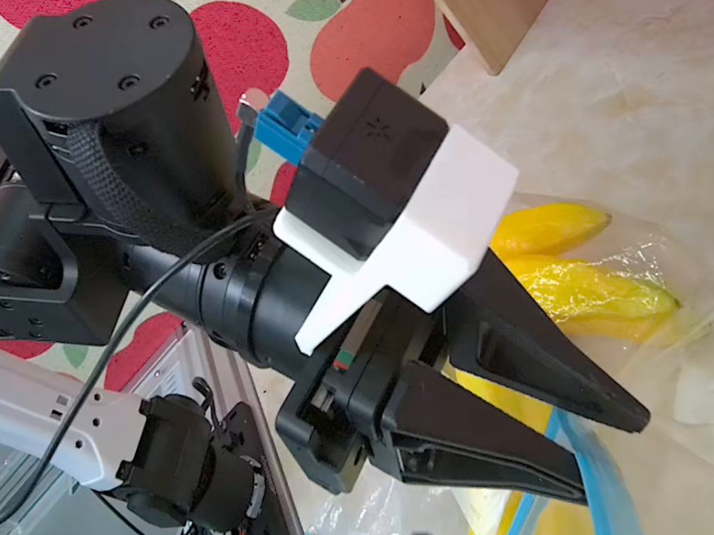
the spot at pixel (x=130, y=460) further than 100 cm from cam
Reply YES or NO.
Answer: NO
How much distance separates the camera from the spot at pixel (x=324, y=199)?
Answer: 15.3 cm
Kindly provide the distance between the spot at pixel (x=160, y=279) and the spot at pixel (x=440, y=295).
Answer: 11.2 cm
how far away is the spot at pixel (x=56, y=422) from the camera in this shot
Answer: 44.0 cm
